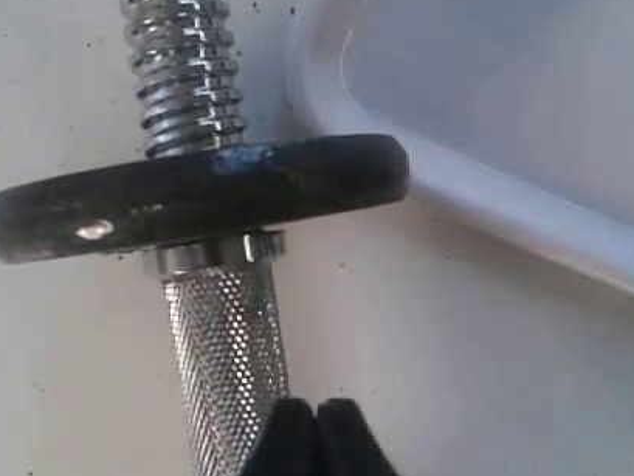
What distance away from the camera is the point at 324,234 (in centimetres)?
22.6

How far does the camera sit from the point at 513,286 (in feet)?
0.754

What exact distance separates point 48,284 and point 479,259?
0.126 m

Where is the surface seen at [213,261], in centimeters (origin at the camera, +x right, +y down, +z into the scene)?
(-1.9, 0.4, 14.2)

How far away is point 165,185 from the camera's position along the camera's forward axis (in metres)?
0.127

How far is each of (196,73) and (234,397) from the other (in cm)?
6.7

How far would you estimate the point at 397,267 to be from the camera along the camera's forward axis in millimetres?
228

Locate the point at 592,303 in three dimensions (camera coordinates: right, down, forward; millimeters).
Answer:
(82, 20, 230)

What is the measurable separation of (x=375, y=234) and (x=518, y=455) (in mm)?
78

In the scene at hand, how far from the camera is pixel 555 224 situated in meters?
0.223

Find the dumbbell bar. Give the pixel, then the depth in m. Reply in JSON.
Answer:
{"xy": [225, 365], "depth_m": 0.149}

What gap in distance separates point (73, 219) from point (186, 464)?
0.370ft

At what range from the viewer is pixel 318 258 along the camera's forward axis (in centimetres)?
22.5

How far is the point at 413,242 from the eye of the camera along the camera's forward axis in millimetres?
228

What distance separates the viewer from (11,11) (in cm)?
21.8
